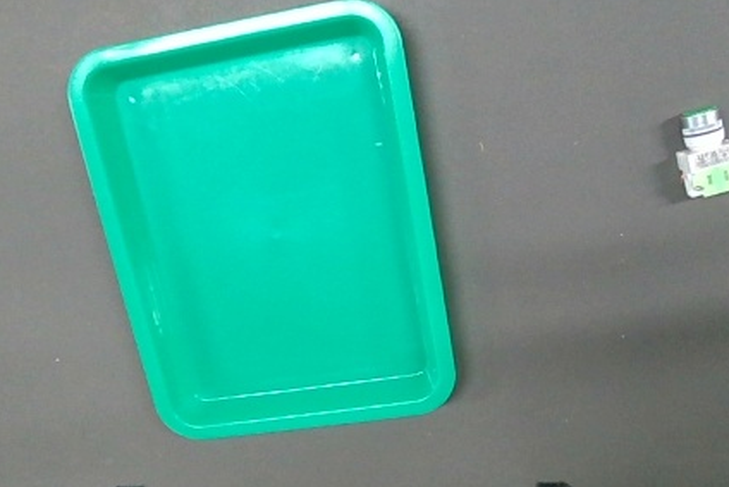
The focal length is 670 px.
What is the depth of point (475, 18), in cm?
49.9
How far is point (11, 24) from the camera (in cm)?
53.3
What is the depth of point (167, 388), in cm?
57.8
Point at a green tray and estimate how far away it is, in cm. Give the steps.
Position in the image: (250, 145)
Endpoints: (226, 24), (304, 428)
Size in the image = √((304 − 226)² + (428 − 24)²) = 411 px
Physical size ≈ 33.3 cm
Depth = focal length × physical size ÷ size in the image = 670 × 33.3 ÷ 411 = 54.3 cm
